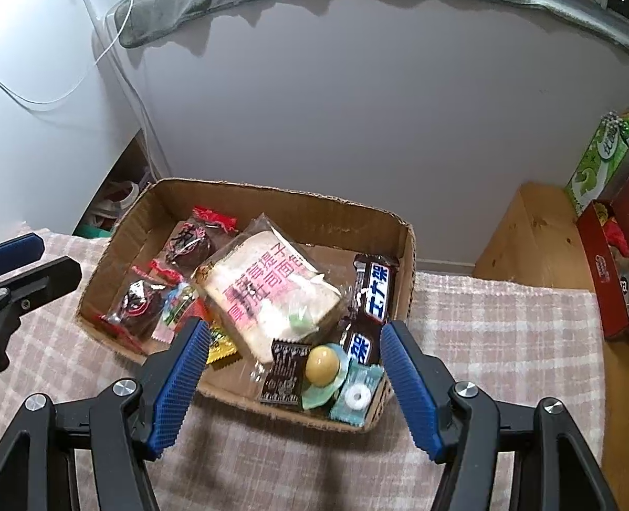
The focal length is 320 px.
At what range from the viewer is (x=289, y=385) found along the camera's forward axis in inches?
8.51

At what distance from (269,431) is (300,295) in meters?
0.114

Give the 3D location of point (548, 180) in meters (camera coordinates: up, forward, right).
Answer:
(0.178, 0.645, 0.597)

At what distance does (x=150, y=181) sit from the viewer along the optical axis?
81.5 centimetres

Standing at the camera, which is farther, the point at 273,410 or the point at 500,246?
the point at 500,246

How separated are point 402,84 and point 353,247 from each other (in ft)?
1.360

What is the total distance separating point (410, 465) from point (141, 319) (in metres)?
0.258

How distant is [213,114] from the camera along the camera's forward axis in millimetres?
657

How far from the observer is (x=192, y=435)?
228 millimetres

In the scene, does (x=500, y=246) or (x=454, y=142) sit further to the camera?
(x=500, y=246)

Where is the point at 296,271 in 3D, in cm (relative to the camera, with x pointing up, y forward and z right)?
(-1.2, 25.2, -1.4)

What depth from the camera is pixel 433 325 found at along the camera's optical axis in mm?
267

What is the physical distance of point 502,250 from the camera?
778mm

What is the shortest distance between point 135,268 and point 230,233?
10.5 centimetres

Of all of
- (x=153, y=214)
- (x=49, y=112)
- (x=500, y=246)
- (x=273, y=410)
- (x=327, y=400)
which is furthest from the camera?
(x=500, y=246)

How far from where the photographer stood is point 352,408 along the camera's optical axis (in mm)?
210

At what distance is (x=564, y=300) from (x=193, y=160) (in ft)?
2.764

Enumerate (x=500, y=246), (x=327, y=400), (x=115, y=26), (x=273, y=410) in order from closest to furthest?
1. (x=273, y=410)
2. (x=327, y=400)
3. (x=115, y=26)
4. (x=500, y=246)

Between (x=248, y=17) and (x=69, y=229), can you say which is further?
(x=69, y=229)

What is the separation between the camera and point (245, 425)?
234 millimetres

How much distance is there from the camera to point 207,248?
29.2cm

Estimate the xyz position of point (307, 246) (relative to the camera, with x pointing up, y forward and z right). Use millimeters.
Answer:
(9, 312, -7)

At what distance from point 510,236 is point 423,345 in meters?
0.646
